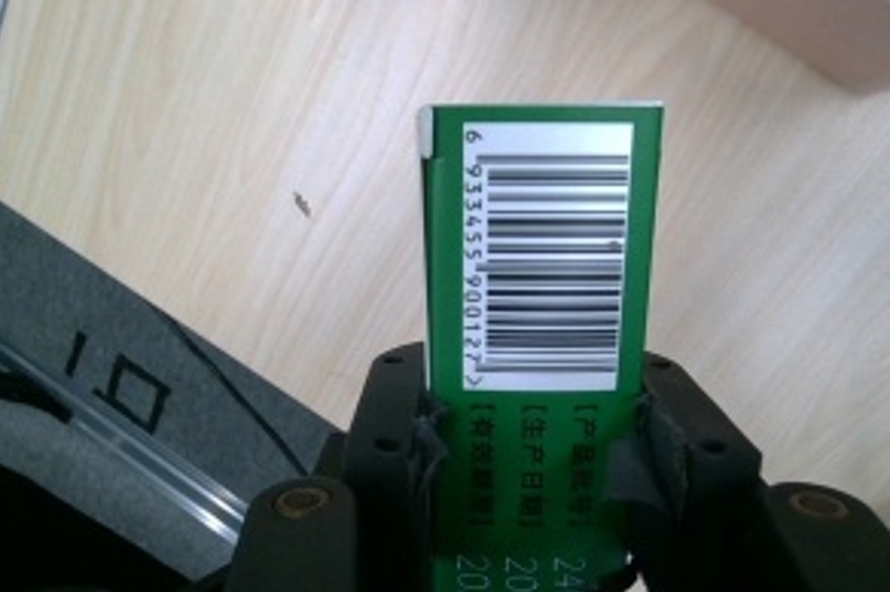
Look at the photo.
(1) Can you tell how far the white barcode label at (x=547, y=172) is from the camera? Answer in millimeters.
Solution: 83
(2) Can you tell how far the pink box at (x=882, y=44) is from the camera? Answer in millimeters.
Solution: 231
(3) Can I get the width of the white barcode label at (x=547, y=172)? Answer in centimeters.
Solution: 2.1
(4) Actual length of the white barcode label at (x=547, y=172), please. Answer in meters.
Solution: 0.035
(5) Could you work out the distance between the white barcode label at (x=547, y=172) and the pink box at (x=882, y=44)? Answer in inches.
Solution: 8.7
